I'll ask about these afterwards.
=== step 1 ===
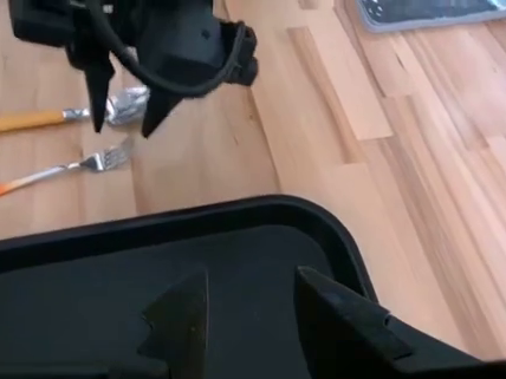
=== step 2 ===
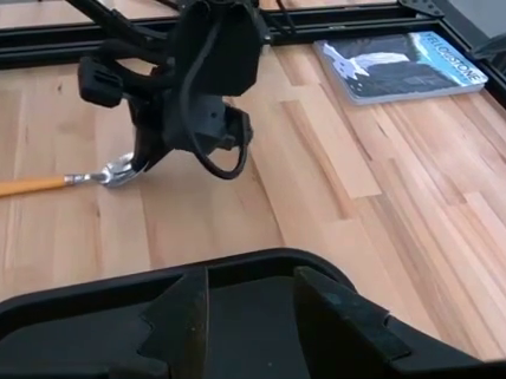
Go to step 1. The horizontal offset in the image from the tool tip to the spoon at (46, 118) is 18.9 cm left.
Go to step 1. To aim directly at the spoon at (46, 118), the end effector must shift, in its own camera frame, up.
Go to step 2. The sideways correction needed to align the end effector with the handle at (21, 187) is 23.0 cm left.
